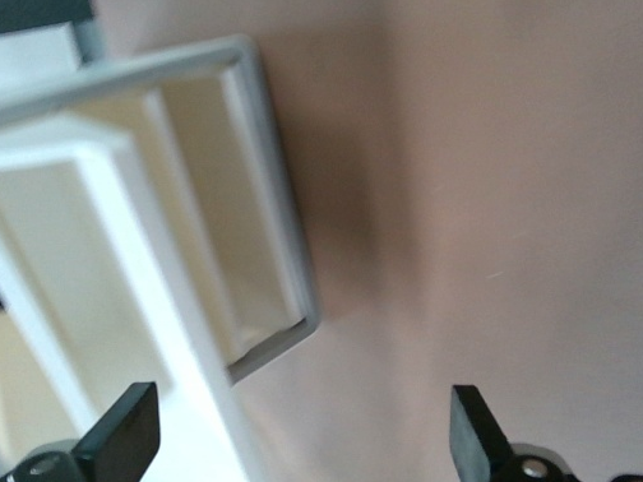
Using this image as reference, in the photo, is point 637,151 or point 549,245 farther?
point 549,245

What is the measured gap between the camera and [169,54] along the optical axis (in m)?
0.358

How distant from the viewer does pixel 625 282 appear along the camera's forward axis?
213 mm

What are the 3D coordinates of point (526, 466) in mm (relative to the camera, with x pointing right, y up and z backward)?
(44, -49, -106)

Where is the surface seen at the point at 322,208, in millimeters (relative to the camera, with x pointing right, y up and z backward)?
(1, 27, -405)

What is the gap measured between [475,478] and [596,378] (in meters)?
0.158

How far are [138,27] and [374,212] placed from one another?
415mm

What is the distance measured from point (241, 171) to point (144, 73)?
0.403 feet

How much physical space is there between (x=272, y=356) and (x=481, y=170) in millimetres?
301

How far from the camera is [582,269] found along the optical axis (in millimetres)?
228

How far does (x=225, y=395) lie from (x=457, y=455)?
21.1cm

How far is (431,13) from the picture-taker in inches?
9.33

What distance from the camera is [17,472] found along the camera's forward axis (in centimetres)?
10.6

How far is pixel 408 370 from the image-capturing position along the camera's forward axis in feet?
1.303

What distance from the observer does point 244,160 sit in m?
0.428

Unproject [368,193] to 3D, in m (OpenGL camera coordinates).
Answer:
(0.033, 0.034, -0.344)

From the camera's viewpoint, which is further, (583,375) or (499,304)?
(499,304)

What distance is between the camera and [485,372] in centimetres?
31.9

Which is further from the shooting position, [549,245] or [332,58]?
[332,58]

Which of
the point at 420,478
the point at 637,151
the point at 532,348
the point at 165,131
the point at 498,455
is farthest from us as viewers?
the point at 420,478

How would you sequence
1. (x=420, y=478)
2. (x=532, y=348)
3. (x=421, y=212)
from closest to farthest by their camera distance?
(x=532, y=348) → (x=421, y=212) → (x=420, y=478)

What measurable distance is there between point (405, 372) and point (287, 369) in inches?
10.71

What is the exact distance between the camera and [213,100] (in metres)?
0.399
